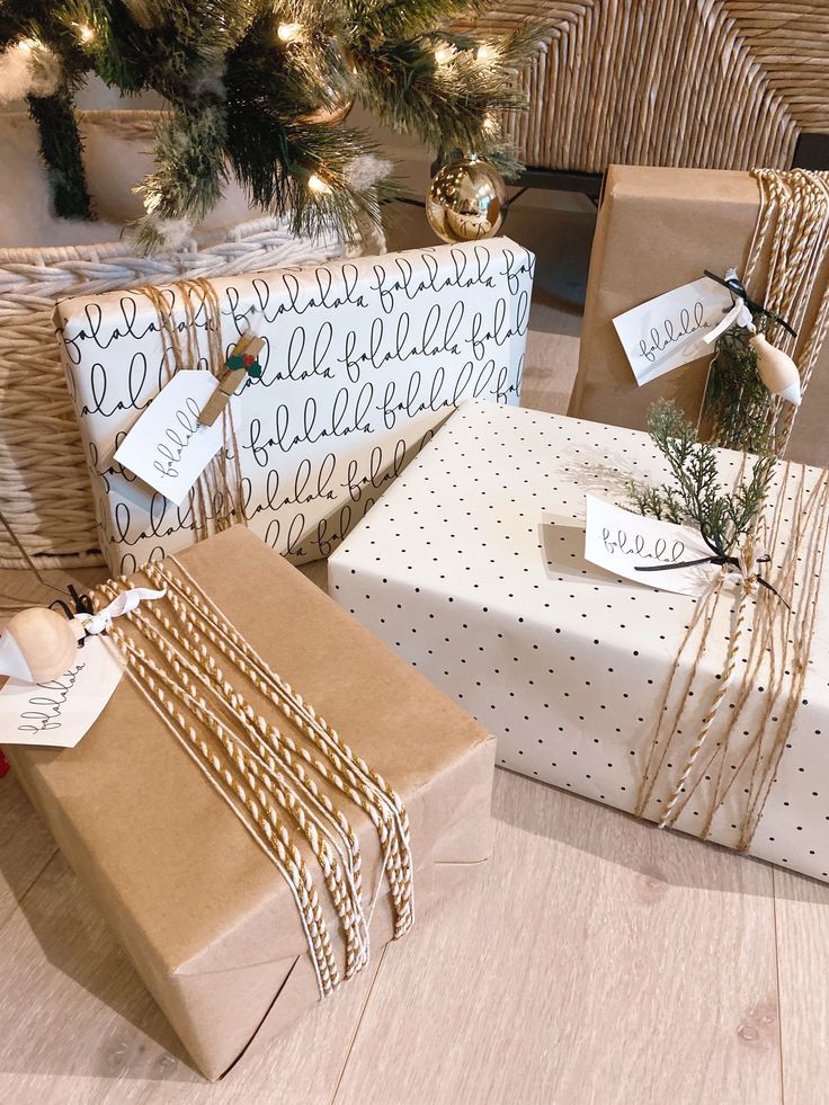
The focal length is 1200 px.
farther target (the large kraft paper gift box near x=211, y=856, the black ribbon near x=720, y=564): the black ribbon
the evergreen sprig near x=701, y=484 z distance from camera: 863 millimeters
the surface at x=105, y=743/the surface at x=774, y=208 farther from lens: the surface at x=774, y=208
distance from camera to the fa la la la wrapping paper near x=308, y=386: 966 millimeters
the surface at x=786, y=488 depth from viewpoint: 918 millimeters
the surface at x=253, y=876 depth from viewpoint: 669 millimeters
measured distance the fa la la la wrapping paper near x=308, y=386 to the evergreen sprig near x=701, y=484: 320 millimeters
